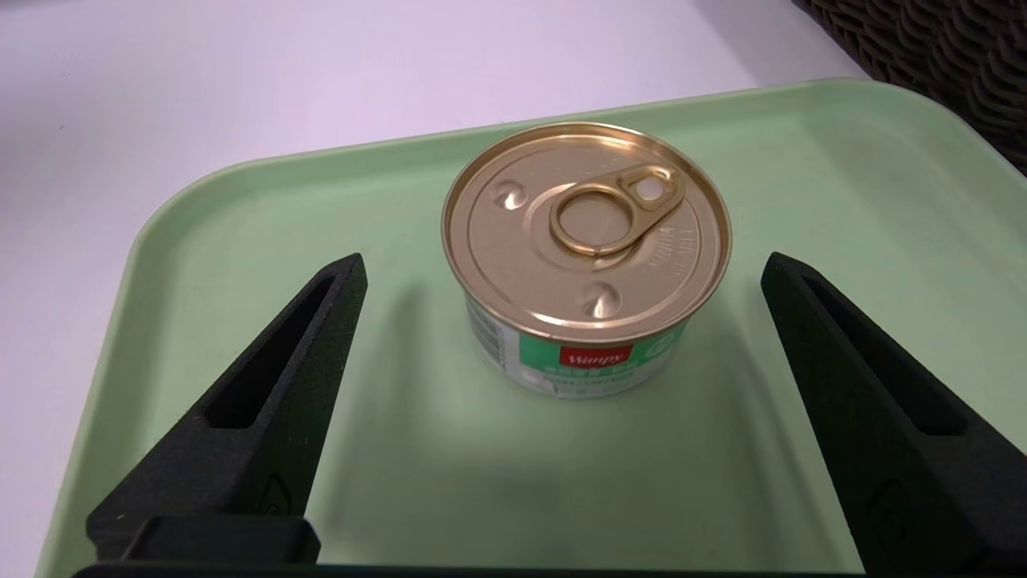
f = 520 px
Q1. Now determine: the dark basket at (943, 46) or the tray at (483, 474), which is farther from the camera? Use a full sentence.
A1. Of the dark basket at (943, 46) and the tray at (483, 474), the one with the larger depth is the dark basket.

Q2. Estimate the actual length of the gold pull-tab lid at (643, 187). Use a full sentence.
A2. The maximum extent of the gold pull-tab lid at (643, 187) is roughly 3.5 centimeters.

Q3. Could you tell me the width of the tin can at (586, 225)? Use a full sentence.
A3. The estimated width of the tin can at (586, 225) is 6.5 centimeters.

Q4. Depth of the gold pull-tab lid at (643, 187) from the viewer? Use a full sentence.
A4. The photo places the gold pull-tab lid at (643, 187) at a depth of 12.8 centimeters.

